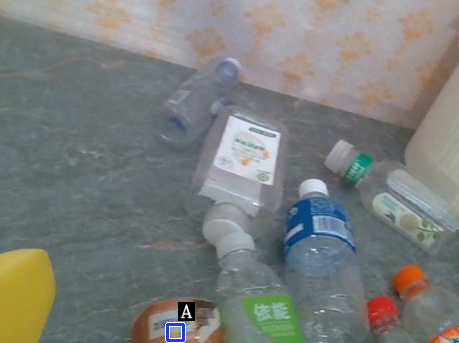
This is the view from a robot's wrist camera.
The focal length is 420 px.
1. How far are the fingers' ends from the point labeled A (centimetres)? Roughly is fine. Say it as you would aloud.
Nineteen centimetres.
